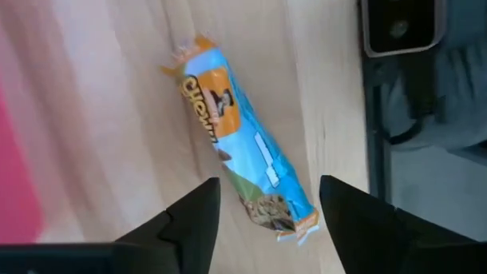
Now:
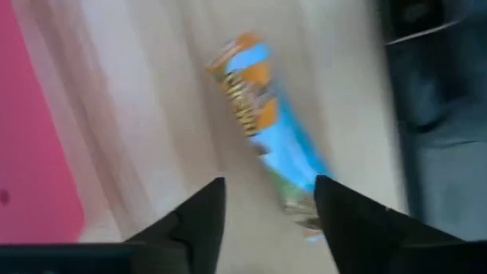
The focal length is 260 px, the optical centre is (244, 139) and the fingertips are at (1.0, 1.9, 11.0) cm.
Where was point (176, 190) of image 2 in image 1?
[146, 191]
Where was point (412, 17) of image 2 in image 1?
[398, 34]
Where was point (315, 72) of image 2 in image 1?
[296, 78]
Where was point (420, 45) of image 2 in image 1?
[399, 62]
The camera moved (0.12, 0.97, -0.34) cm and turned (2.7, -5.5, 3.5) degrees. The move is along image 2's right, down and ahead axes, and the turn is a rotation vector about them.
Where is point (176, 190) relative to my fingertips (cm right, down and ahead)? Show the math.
Same point in image 1: (146, 191)
Lens distortion: small
Without the rotation = (146, 191) rotated by (-2.7, 5.5, -3.5) degrees = (176, 207)
Shift in y = 207 - 190 = 17 px
Pixels from centre = 207 - 139 = 68 px
Depth = (focal length × move down - pixels from centre × move ahead) / shift = (260 × 0.97 - 68 × (-0.34)) / 17 = (252.2 - (-23.12)) / 17 = 275.32 / 17 = 16.2 cm
Right of the camera = (x - centre x) × depth / focal length = (176 - 244) × 16.2 / 260 = -4.2 cm
Down from the camera = (y - centre y) × depth / focal length = (190 - 139) × 16.2 / 260 = 3.2 cm
Offset = (right, down, depth) - fingertips = (-4.2, 3.2, 16.2) - (1.0, 1.9, 11.0) = (-5.2, 1.3, 5.2) cm
Between the fingers? no
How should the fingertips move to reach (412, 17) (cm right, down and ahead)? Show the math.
Same point in image 1: (398, 34)
Lens distortion: small
Without the rotation = (398, 34) rotated by (-2.7, 5.5, -3.5) degrees = (424, 32)
Shift in y = 32 - 17 = 15 px
Pixels from centre = 32 - 139 = -107 px
Depth = (focal length × move down - pixels from centre × move ahead) / shift = (260 × 0.97 - (-107) × (-0.34)) / 15 = (252.2 - 36.38) / 15 = 215.82 / 15 = 14.4 cm
Right of the camera = (x - centre x) × depth / focal length = (412 - 244) × 14.4 / 260 = 9.3 cm
Down from the camera = (y - centre y) × depth / focal length = (17 - 139) × 14.4 / 260 = -6.8 cm
Offset = (right, down, depth) - fingertips = (9.3, -6.8, 14.4) - (1.0, 1.9, 11.0) = (8.3, -8.7, 3.4) cm
Between the fingers? no
